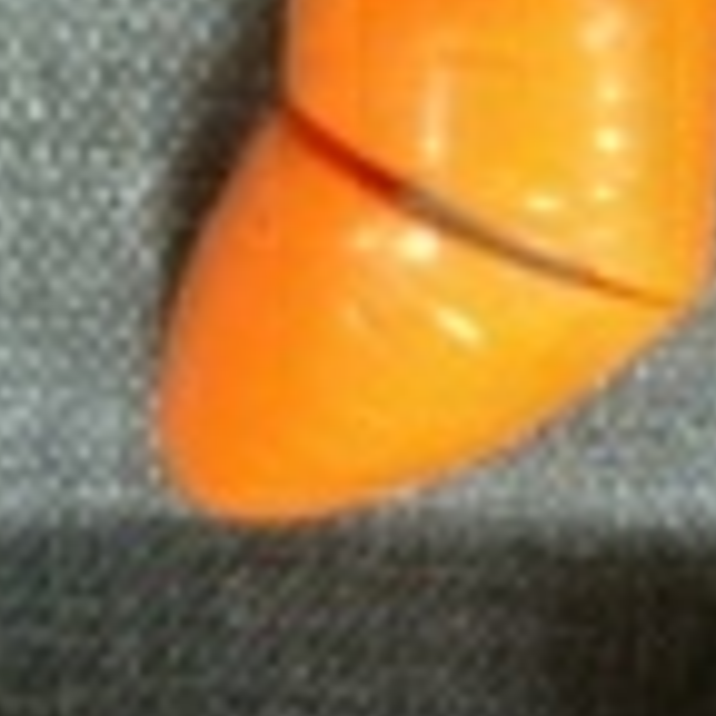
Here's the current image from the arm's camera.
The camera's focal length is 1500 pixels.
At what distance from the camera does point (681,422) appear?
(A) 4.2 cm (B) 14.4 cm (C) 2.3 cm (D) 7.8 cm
(B)
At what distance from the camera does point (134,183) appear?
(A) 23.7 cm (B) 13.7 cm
(B)
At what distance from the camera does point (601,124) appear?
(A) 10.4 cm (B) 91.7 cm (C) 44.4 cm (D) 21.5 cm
(A)
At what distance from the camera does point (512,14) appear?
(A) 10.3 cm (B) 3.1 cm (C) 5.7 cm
(A)
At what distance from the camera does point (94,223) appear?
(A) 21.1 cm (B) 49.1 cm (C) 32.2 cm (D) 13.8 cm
(D)
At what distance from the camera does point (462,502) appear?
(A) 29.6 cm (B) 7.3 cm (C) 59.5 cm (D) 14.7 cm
(D)
